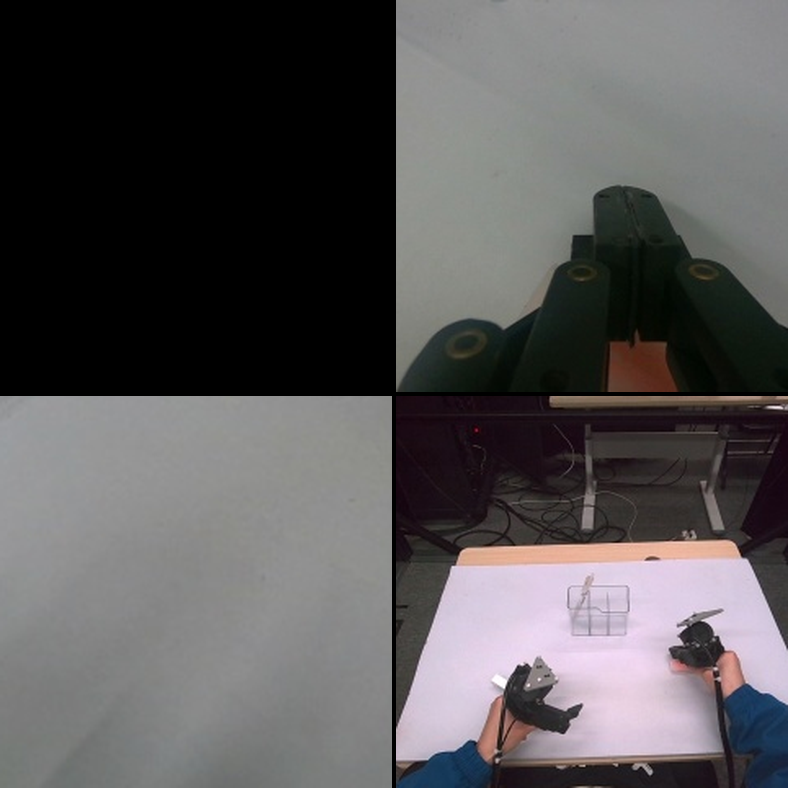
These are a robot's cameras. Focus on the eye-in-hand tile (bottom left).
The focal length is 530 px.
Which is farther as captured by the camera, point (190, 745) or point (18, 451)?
point (18, 451)

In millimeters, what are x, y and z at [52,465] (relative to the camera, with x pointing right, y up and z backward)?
(-50, 44, -182)

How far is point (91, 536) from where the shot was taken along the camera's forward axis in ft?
0.552

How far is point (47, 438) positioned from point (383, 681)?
13.6cm

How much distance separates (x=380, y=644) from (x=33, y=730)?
3.95 inches

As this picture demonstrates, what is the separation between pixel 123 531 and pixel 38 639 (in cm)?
4.6

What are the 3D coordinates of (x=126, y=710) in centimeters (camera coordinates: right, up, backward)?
(-1.9, -3.2, -14.1)

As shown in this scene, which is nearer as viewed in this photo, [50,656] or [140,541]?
[50,656]

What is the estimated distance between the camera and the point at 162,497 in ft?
0.589

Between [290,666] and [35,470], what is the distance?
10.7 cm

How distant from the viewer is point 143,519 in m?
0.174

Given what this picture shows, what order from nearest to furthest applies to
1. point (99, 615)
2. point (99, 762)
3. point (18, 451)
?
point (99, 762), point (99, 615), point (18, 451)

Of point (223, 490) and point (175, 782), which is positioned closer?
point (175, 782)

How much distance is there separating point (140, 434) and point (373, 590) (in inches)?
3.77

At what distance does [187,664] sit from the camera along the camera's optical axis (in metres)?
0.150

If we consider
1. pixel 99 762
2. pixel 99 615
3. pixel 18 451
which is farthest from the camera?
pixel 18 451

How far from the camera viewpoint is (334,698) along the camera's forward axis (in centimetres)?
15.0

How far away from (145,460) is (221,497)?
3.0 centimetres

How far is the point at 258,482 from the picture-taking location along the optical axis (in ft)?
0.614

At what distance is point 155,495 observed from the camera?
18.0cm

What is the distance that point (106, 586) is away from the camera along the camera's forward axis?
16.0 cm

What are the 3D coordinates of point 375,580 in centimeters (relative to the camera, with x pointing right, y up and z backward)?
(5.4, 0.3, -17.2)

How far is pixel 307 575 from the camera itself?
0.170m
